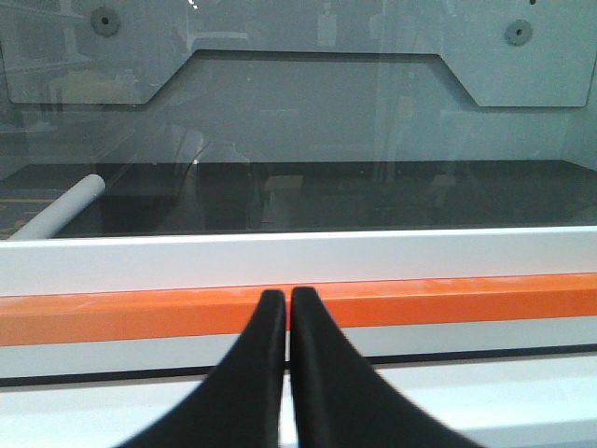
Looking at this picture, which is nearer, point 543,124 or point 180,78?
point 180,78

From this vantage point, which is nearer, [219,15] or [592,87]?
[219,15]

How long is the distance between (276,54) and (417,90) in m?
0.32

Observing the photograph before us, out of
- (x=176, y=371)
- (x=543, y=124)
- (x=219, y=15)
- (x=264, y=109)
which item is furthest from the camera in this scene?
(x=543, y=124)

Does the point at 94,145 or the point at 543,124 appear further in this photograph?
the point at 543,124

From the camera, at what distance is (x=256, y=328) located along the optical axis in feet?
0.32

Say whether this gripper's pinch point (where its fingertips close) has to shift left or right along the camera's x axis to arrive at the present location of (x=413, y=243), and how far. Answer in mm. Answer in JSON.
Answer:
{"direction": "right", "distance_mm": 88}

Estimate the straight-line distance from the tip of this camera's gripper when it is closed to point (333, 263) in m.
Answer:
0.20

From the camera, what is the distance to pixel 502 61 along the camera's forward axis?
0.99 meters

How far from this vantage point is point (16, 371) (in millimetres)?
318

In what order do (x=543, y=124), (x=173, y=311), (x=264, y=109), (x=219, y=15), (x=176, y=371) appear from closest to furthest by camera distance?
(x=173, y=311), (x=176, y=371), (x=219, y=15), (x=264, y=109), (x=543, y=124)

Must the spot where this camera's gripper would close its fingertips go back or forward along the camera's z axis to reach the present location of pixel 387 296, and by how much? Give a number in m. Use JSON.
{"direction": "forward", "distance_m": 0.192}

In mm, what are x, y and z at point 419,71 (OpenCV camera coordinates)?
(283, -284, 994)

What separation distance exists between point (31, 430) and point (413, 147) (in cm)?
93.4

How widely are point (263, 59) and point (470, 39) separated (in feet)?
1.43

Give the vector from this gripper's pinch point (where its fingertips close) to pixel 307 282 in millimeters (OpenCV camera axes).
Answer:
(14, 26, 202)

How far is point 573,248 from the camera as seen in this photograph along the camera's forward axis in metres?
0.34

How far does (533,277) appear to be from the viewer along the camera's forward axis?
0.34 metres

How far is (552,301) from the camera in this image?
1.067 feet

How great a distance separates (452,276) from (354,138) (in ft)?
2.39

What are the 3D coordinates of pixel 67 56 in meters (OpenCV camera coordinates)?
(-0.423, -0.282, 0.889)

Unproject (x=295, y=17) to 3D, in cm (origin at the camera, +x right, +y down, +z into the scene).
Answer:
(1.5, -37.0, 91.8)

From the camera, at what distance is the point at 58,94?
91.2cm

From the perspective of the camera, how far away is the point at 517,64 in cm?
100.0

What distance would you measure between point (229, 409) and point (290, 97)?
952 millimetres

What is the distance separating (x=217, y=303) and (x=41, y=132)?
82.3 cm

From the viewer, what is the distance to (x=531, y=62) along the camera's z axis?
3.285 feet
